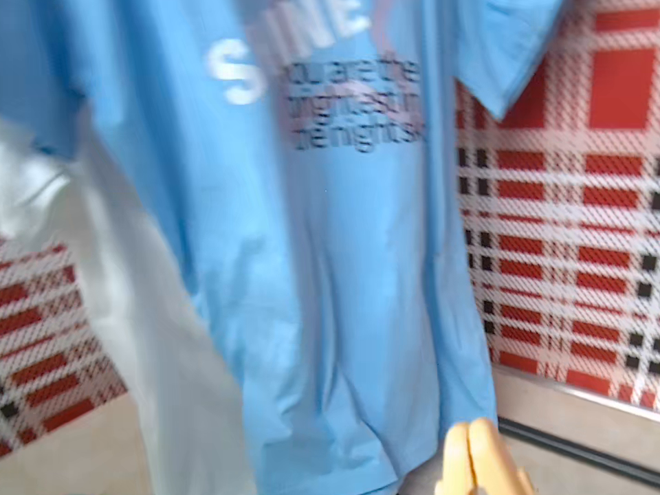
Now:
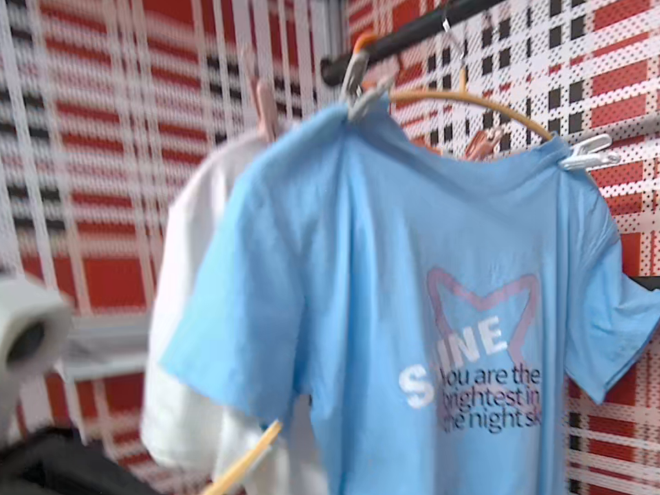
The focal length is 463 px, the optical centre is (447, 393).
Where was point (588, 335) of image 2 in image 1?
[483, 21]
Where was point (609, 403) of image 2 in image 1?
[516, 128]
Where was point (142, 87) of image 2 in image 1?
out of view
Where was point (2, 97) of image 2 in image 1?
out of view
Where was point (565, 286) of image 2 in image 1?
out of view
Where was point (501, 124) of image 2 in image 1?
out of view
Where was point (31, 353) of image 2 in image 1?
moved
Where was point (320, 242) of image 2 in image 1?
out of view
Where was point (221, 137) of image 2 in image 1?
out of view
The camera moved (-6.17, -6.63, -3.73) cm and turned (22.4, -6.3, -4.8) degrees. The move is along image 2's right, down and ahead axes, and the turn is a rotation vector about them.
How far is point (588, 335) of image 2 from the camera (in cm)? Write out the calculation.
Match in image 1: (483, 21)
Lens distortion: small, but non-square pixels can throw off triangulation
Depth by eye: about 55.0 cm
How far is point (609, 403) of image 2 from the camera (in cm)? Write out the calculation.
Match in image 1: (516, 128)
Lens distortion: small, but non-square pixels can throw off triangulation
Depth by eye: about 65.8 cm
